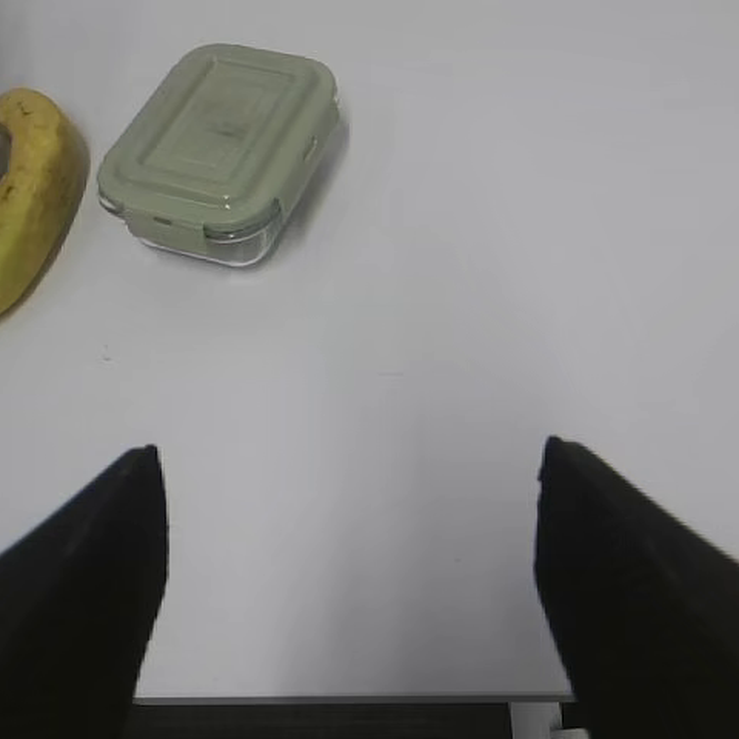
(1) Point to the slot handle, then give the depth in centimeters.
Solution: This image doesn't seem to have a slot handle in it.
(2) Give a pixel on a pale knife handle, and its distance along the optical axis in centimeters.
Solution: I can't find the pale knife handle in this picture.
